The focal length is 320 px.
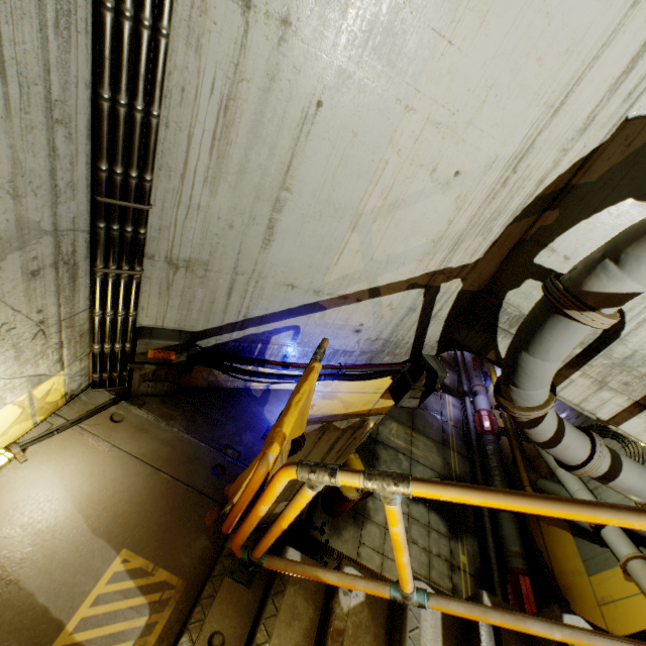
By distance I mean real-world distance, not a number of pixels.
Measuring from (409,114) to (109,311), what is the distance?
284 centimetres

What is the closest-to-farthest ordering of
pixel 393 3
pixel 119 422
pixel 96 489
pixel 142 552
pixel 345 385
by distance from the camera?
pixel 393 3 → pixel 142 552 → pixel 96 489 → pixel 119 422 → pixel 345 385

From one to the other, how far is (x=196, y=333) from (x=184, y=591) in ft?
6.79

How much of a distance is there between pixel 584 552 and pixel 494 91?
12.6 m

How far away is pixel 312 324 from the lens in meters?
3.62

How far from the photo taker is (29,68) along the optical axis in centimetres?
150

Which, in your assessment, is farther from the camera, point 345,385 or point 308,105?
point 345,385

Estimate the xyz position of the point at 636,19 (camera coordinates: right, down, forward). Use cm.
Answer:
(237, -229, 244)

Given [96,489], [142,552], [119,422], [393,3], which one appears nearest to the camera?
[393,3]

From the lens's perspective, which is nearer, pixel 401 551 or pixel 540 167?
pixel 401 551

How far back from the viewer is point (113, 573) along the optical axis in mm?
2289

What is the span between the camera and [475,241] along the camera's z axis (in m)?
3.50

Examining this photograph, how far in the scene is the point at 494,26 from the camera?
2.20 metres

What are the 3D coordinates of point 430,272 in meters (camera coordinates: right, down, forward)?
(1.20, -0.57, 3.61)

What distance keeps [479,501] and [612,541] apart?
1007 centimetres

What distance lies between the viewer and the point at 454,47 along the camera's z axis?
222 cm

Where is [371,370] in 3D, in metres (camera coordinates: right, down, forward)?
(0.67, 0.66, 4.45)

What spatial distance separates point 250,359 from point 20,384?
73.8 inches

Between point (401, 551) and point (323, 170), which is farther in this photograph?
point (323, 170)

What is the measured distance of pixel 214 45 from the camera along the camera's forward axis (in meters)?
1.86

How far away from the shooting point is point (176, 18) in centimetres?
174

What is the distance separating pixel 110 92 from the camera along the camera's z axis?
1797 mm

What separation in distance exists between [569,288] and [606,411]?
2.76m
